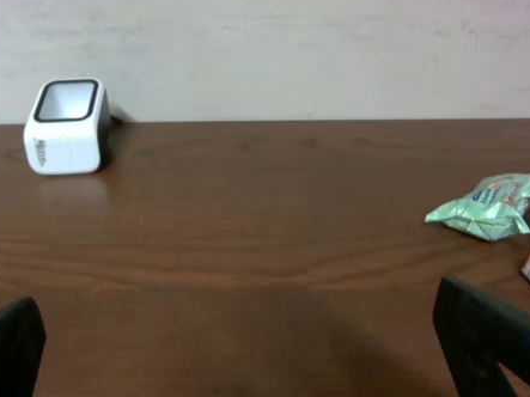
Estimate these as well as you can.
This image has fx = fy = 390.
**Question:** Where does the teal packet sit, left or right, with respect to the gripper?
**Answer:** Right for the teal packet.

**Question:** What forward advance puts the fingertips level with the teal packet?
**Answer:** The teal packet is 23.2 centimeters ahead.

